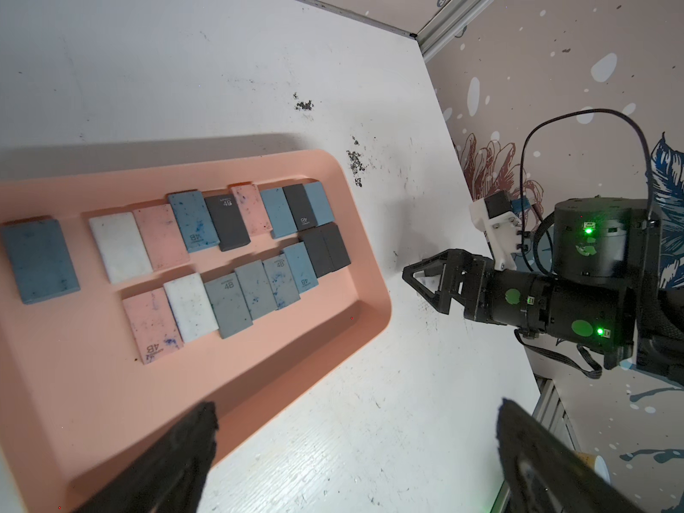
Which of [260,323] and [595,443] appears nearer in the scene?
[260,323]

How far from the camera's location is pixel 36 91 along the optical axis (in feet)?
0.674

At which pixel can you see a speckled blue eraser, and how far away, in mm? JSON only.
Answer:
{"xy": [193, 219], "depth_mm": 237}

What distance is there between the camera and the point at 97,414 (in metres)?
0.191

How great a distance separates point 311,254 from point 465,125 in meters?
0.491

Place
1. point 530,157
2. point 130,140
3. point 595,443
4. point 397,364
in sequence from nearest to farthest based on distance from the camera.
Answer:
point 130,140 < point 397,364 < point 530,157 < point 595,443

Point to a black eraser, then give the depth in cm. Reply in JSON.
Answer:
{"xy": [227, 218], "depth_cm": 25.4}

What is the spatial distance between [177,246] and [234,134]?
0.121 meters

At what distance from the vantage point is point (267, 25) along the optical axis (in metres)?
0.339

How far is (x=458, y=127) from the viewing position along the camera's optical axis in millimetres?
607

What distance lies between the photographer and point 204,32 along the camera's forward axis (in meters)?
0.289

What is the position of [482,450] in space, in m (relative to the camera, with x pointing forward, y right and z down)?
(0.418, 0.207, 0.266)

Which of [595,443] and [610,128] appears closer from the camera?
[610,128]

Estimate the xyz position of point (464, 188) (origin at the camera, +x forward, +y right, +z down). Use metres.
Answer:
(0.544, 0.237, -0.123)

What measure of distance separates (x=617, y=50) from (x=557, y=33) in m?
0.092

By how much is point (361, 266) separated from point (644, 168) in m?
0.452

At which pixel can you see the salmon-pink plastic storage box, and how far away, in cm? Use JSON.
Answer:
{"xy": [57, 377], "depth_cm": 18.4}

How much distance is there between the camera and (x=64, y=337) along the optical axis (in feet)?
0.619

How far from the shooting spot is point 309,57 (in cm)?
36.8

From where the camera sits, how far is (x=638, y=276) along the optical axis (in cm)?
21.2

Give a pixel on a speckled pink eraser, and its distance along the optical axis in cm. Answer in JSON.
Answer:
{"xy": [152, 326], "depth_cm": 20.9}

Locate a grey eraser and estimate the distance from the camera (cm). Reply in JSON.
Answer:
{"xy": [229, 305], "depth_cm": 23.9}
